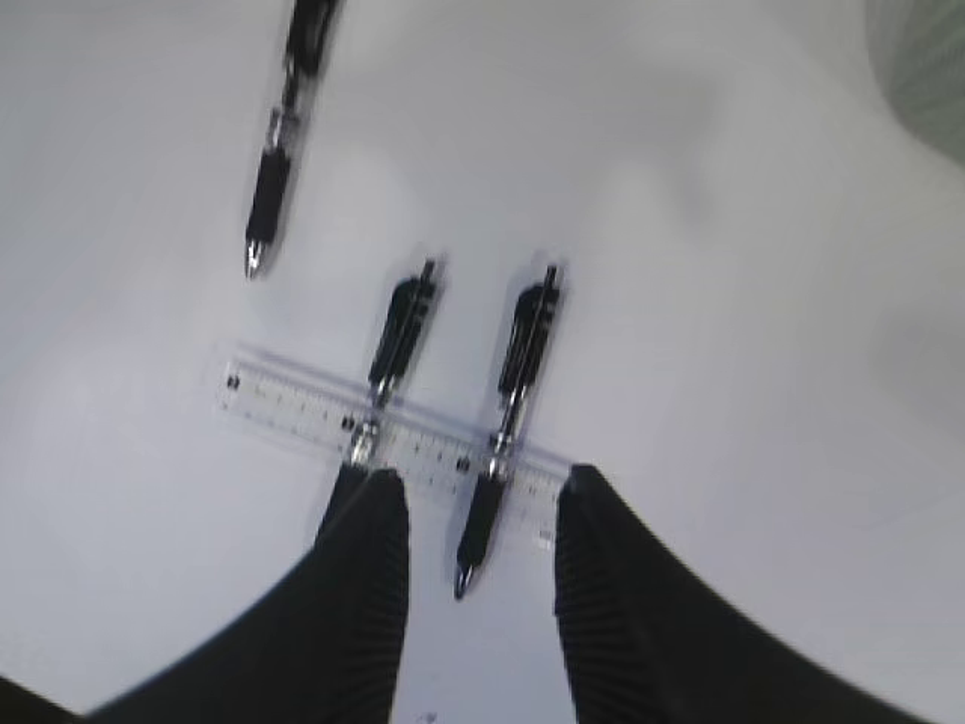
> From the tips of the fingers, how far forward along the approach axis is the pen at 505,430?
roughly 6.3in
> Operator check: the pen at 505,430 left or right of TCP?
right
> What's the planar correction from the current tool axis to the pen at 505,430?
0.6in to the right, 3.5in down
